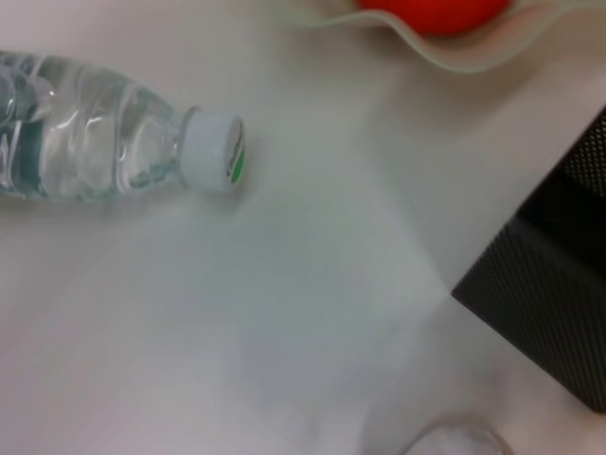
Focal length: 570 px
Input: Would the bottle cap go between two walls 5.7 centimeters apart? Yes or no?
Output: Yes
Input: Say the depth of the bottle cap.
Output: 22.3 centimeters
